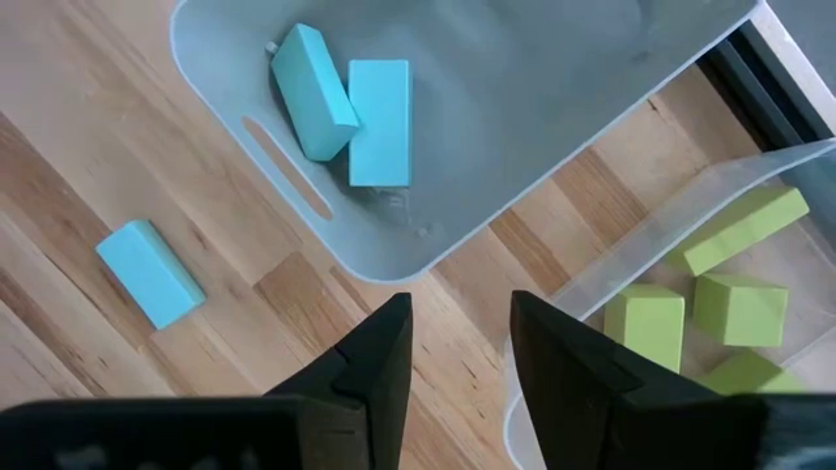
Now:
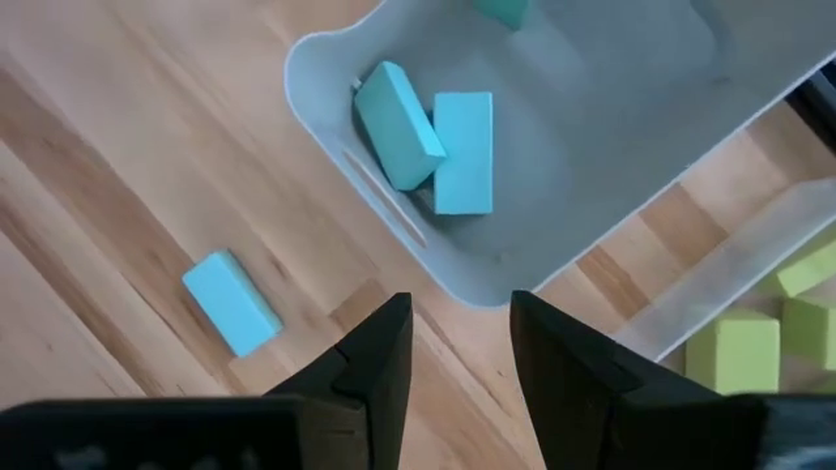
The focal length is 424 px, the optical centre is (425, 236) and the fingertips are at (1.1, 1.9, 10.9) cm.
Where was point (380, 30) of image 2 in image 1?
out of view
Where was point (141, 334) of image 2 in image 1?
[60, 308]
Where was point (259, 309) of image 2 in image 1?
[179, 280]
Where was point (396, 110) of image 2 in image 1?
[308, 77]
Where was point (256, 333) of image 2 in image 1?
[177, 304]
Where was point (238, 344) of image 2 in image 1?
[157, 314]
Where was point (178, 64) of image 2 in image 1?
[87, 20]
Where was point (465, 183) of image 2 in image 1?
[380, 154]
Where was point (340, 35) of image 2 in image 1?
out of view
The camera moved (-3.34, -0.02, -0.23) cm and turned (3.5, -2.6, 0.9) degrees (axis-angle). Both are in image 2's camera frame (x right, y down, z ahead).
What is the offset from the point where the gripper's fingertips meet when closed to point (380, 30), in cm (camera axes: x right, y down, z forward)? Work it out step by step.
In image 1: out of view, so can't triangulate
Depth by eye ≈ 20.4 cm
Right of the camera = (x − centre x) × depth ÷ focal length = (380 − 425) × 20.4 ÷ 424 = -2.2 cm
Down from the camera = (y − centre y) × depth ÷ focal length = (30 − 236) × 20.4 ÷ 424 = -9.9 cm
Offset = (right, down, depth) − fingertips = (-2.2, -9.9, 20.4) − (1.1, 1.9, 10.9) = (-3.3, -11.8, 9.5) cm
Between the fingers? no
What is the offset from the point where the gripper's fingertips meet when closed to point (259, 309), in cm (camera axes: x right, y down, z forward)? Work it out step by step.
In image 1: (179, 280)
Lens distortion: small
With the camera's turn undone = (179, 280) rotated by (-3.5, 2.6, -0.9) degrees = (203, 309)
Disparity in x = 203 − 259 = -56 px
Pixels from centre = 203 − 425 = -222 px
Depth = (focal length × move right − pixels from centre × move ahead) ÷ disparity = (424 × (-3.34) − (-222) × (-0.23)) ÷ (-56) = (-1416.16 − 51.06) ÷ (-56) = -1467.22 ÷ (-56) = 26.2 cm
Right of the camera = (x − centre x) × depth ÷ focal length = (259 − 425) × 26.2 ÷ 424 = -10.3 cm
Down from the camera = (y − centre y) × depth ÷ focal length = (309 − 236) × 26.2 ÷ 424 = 4.5 cm
Offset = (right, down, depth) − fingertips = (-10.3, 4.5, 26.2) − (1.1, 1.9, 10.9) = (-11.4, 2.6, 15.3) cm
Between the fingers? no
